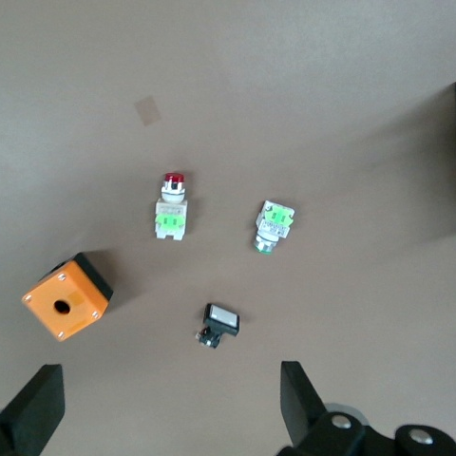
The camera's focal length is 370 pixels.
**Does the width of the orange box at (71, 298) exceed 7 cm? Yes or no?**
yes

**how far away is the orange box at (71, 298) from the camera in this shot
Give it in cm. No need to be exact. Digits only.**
46

